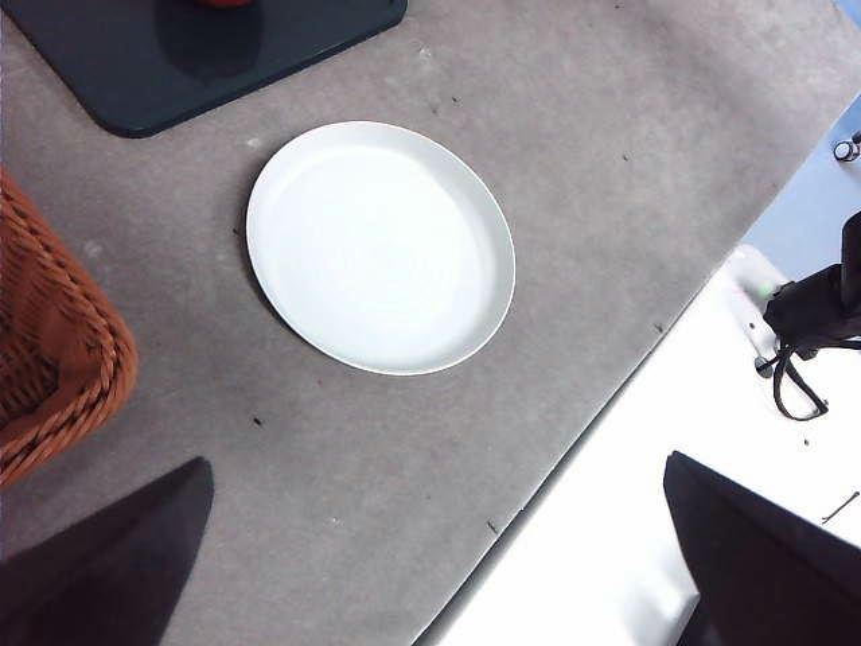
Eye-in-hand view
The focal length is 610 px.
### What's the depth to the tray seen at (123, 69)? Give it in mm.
393 mm

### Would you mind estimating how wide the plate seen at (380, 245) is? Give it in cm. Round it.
19 cm

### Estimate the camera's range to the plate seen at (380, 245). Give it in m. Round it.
0.42 m

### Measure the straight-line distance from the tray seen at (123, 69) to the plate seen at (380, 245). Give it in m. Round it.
0.20 m

